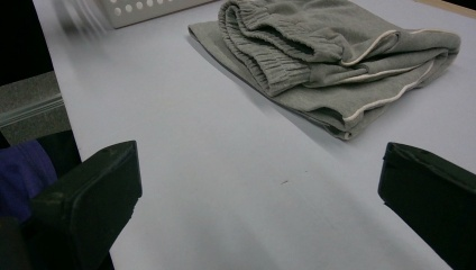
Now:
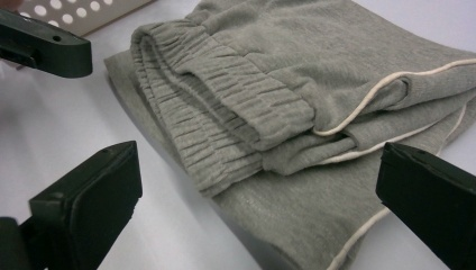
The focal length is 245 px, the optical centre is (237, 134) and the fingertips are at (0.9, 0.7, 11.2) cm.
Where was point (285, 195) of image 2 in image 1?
[322, 97]
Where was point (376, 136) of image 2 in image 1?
[379, 66]
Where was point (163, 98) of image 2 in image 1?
[240, 43]
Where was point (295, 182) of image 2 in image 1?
[328, 93]
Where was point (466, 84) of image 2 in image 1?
[432, 43]
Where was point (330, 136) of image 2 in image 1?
[350, 66]
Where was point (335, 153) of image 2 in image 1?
[354, 74]
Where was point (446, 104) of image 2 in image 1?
[421, 54]
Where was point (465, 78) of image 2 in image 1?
[431, 38]
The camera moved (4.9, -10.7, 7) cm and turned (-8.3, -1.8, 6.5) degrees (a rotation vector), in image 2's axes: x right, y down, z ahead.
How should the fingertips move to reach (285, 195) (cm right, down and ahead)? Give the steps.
Same point in image 1: (322, 97)
Lens distortion: small
Corrected for the turn = (322, 97) rotated by (8.3, 1.8, -6.5) degrees = (327, 49)
Parallax in y = 49 - 195 = -146 px
Pixels from centre = 49 - 134 = -85 px
Depth = (focal length * move down - pixels from centre * move ahead) / parallax = (245 * (-10.7) - (-85) * 7) / (-146) = (-2621.5 - (-595)) / (-146) = -2026.5 / (-146) = 13.9 cm
Right of the camera = (x - centre x) * depth / focal length = (285 - 237) * 13.9 / 245 = 2.7 cm
Down from the camera = (y - centre y) * depth / focal length = (195 - 134) * 13.9 / 245 = 3.5 cm
From the fingertips = (right, down, depth) - fingertips = (2.7, 3.5, 13.9) - (0.9, 0.7, 11.2) = (1.8, 2.8, 2.7) cm
Would closing now pinch that exact spot? no
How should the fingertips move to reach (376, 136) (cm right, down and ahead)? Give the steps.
Same point in image 1: (379, 66)
Lens distortion: small
Corrected for the turn = (379, 66) rotated by (8.3, 1.8, -6.5) degrees = (387, 6)
Parallax in y = 6 - 136 = -130 px
Pixels from centre = 6 - 134 = -128 px
Depth = (focal length * move down - pixels from centre * move ahead) / parallax = (245 * (-10.7) - (-128) * 7) / (-130) = (-2621.5 - (-896)) / (-130) = -1725.5 / (-130) = 13.3 cm
Right of the camera = (x - centre x) * depth / focal length = (376 - 237) * 13.3 / 245 = 7.5 cm
Down from the camera = (y - centre y) * depth / focal length = (136 - 134) * 13.3 / 245 = 0.1 cm
From the fingertips = (right, down, depth) - fingertips = (7.5, 0.1, 13.3) - (0.9, 0.7, 11.2) = (6.6, -0.6, 2.1) cm
Would closing now pinch that exact spot? no
